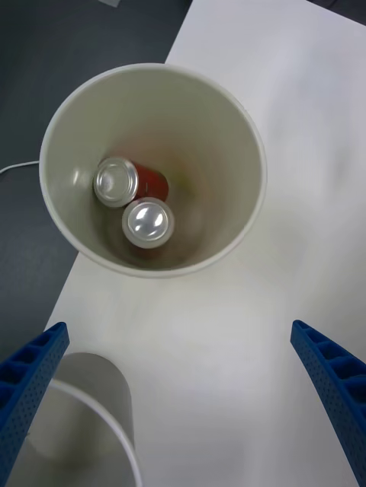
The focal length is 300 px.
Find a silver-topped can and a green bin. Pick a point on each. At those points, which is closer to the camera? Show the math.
Silver-topped can: at (149, 221), depth ≈ 36.0 cm
Green bin: at (243, 145), depth ≈ 31.4 cm
Comparison: 31.4 < 36.0
Closer to the camera: green bin
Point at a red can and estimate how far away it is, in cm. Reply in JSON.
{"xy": [123, 182], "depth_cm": 37.3}
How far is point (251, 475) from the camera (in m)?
0.455
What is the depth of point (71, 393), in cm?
23.6
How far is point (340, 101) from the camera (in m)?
0.589
